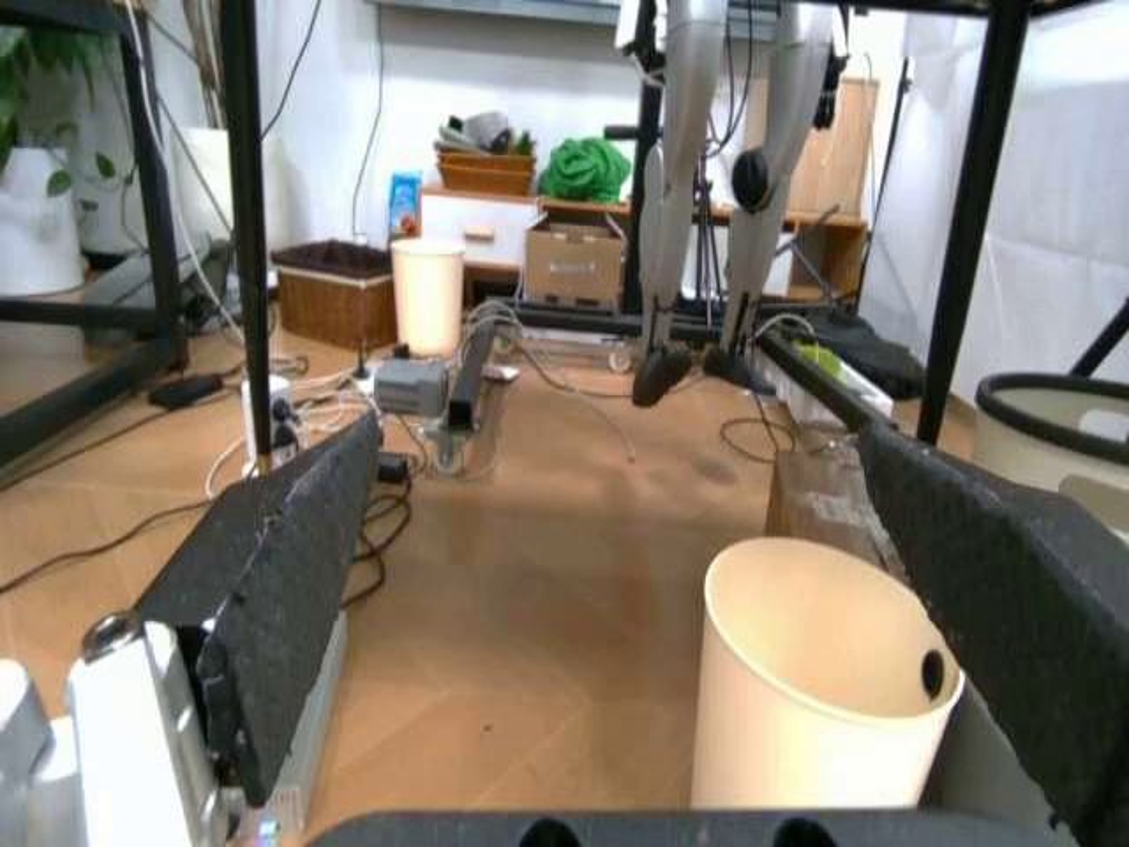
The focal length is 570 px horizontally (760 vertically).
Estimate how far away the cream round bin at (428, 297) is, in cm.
182.4
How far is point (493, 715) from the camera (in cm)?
76.3
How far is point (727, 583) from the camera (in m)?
0.601
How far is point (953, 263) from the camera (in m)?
0.891
